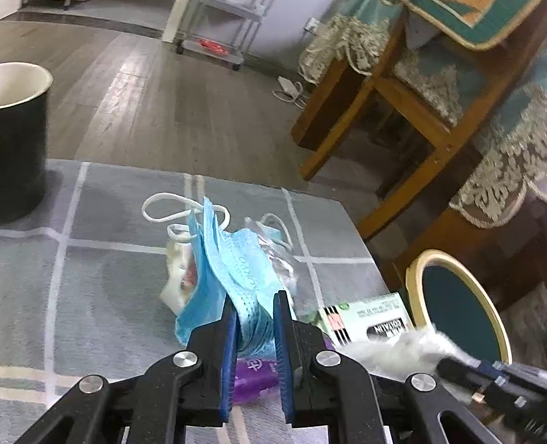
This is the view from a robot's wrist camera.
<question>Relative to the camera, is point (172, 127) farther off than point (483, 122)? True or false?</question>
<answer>True</answer>
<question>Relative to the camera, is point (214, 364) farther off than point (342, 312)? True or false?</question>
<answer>False</answer>
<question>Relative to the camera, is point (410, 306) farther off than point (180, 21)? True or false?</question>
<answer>False</answer>
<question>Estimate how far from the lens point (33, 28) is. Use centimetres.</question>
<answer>The depth is 93.1 cm.</answer>
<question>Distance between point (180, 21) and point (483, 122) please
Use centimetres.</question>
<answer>Around 148.5 cm.</answer>
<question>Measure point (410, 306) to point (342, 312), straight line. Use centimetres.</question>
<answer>About 11.7 cm, straight-line.</answer>
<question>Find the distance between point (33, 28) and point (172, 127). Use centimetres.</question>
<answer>Estimated: 115.1 cm.</answer>
